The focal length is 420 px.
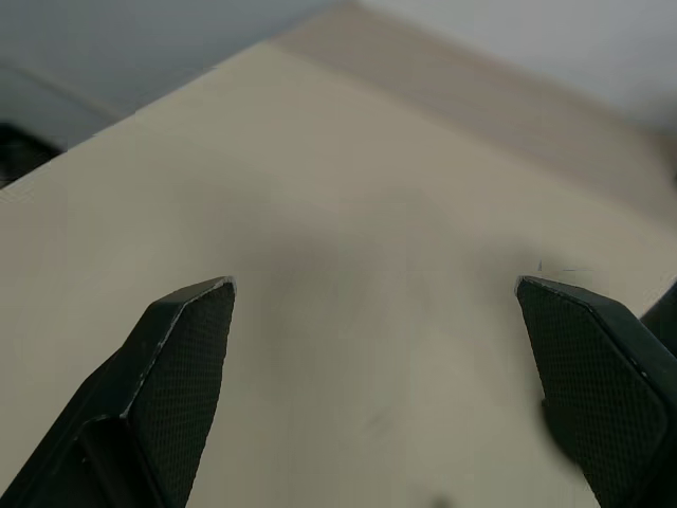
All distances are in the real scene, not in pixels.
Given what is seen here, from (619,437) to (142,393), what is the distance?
7.3cm

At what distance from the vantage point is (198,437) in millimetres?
76

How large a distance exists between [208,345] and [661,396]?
76 millimetres

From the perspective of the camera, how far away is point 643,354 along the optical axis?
0.210 feet

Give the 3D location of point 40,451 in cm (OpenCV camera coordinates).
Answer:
(-4.0, 2.7, 5.6)

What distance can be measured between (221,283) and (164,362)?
1.24 inches

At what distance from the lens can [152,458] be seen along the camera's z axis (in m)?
0.061

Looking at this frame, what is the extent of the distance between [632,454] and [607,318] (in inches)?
0.86

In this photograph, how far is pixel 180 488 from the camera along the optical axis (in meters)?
0.068

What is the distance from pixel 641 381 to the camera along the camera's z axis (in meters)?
0.061

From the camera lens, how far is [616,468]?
0.065 m

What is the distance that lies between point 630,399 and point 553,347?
23mm

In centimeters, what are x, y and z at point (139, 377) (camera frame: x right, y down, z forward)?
(-2.9, 1.8, 6.0)

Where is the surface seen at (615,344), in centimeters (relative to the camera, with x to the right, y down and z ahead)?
(4.5, 1.4, 6.7)

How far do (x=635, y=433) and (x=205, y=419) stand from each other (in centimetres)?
7.3

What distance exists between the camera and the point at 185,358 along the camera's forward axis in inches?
2.83

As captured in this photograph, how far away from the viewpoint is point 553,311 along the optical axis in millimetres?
86

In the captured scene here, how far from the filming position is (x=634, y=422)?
0.203 ft
